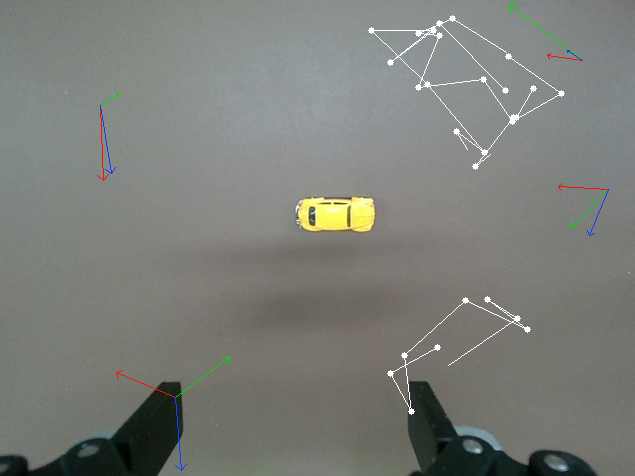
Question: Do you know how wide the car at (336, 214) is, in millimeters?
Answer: 45 mm

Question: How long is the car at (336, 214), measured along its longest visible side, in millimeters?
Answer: 109 mm

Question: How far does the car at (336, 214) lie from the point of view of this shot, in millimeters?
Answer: 516 mm

